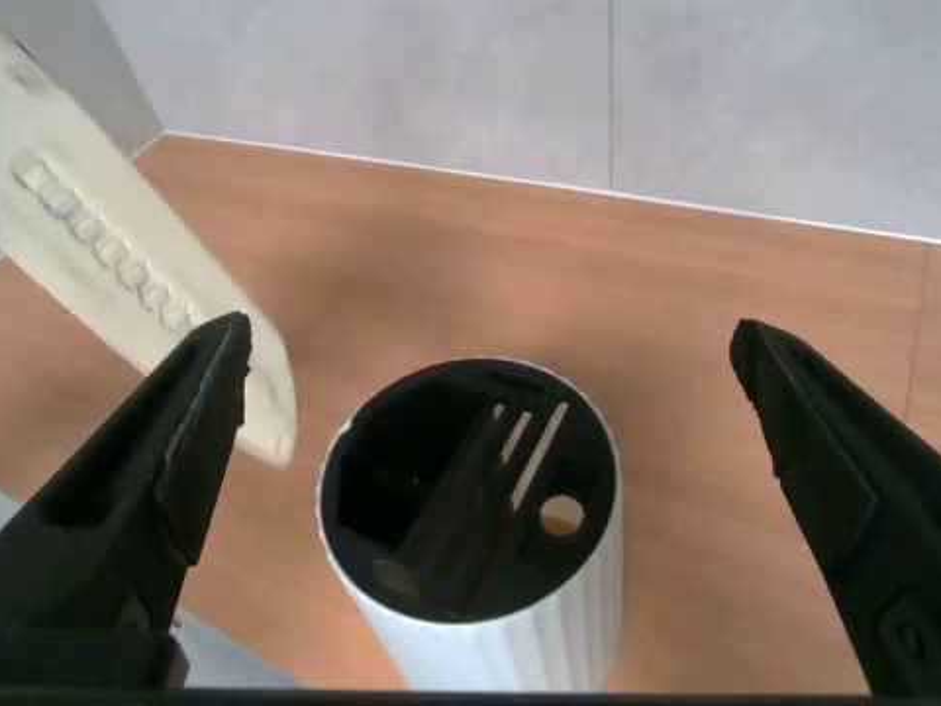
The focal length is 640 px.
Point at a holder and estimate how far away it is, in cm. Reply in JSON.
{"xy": [481, 608], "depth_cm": 27.5}
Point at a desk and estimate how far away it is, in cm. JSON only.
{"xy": [706, 255], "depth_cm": 67.3}
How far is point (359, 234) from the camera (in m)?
0.829
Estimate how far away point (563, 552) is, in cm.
28.6
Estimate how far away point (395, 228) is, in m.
0.815
